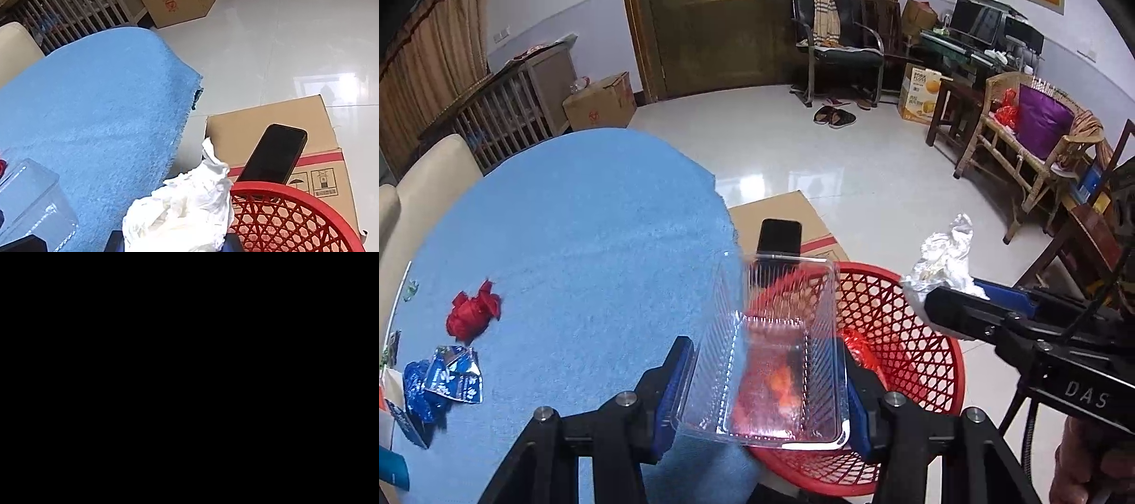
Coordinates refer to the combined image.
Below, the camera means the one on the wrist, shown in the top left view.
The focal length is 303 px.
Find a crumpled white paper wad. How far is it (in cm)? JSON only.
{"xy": [177, 251], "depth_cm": 10.5}
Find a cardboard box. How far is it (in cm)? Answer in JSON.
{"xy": [255, 128], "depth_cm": 50.7}
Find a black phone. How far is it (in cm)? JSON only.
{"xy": [278, 152], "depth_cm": 44.5}
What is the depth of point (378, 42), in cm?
113.9
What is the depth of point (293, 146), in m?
0.44
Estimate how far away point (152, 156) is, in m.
0.32
